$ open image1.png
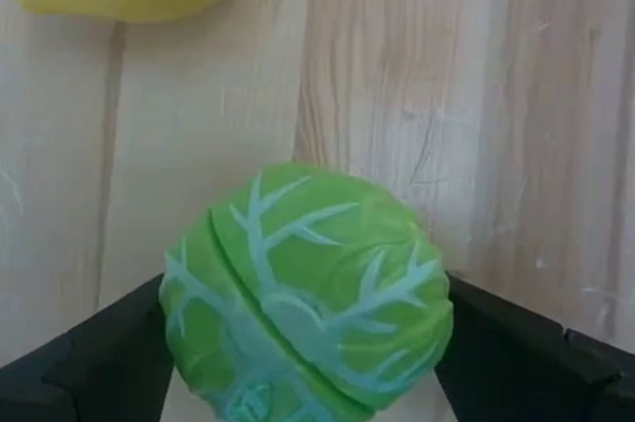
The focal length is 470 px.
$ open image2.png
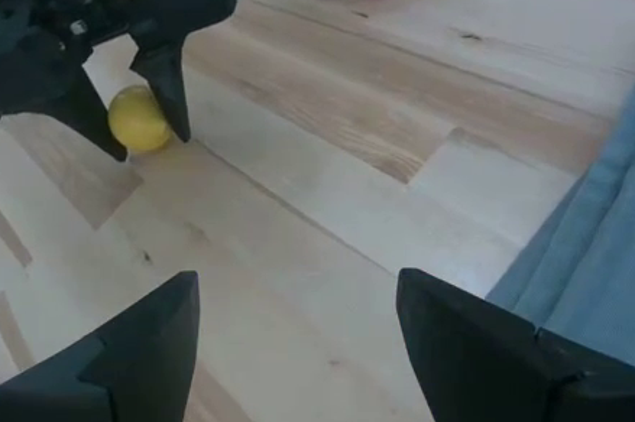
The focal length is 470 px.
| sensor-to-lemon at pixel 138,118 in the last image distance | 29.9cm |
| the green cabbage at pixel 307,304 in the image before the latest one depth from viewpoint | 7.5cm |
